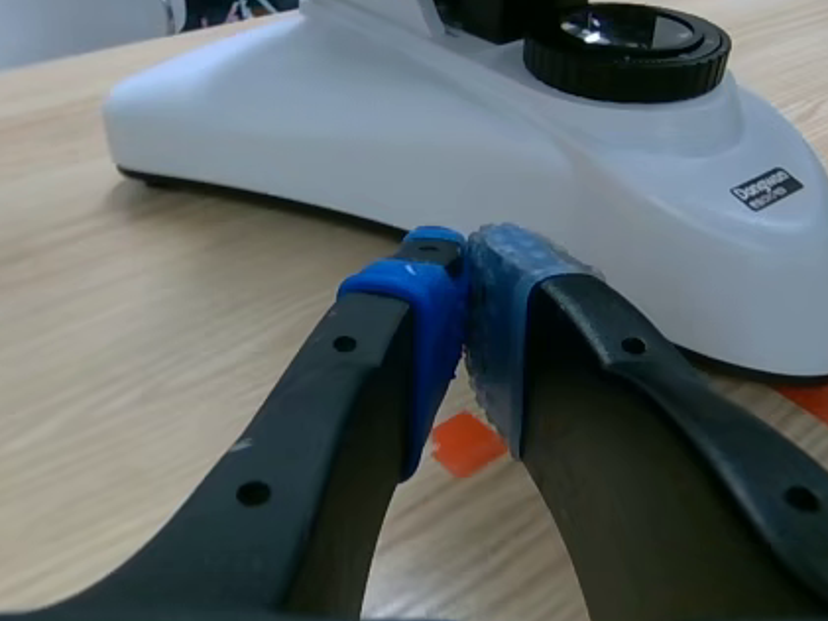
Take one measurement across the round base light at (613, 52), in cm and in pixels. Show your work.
Physical span ≈ 6.2 cm
Opposite edges: (523, 46), (726, 60)
Span in the image = sqrt((726 - 523)^2 + (60 - 46)^2) = 203 px
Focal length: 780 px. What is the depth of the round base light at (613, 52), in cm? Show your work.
Distance from the camera = focal length * physical span / span in the image = 780 * 6.2 / 203 = 23.8 cm
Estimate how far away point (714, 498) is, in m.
0.070
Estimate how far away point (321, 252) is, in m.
0.300
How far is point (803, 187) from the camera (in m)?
0.228
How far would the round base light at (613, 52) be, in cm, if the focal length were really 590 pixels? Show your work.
Distance from the camera = focal length * physical span / span in the image = 590 * 6.2 / 203 = 18.0 cm
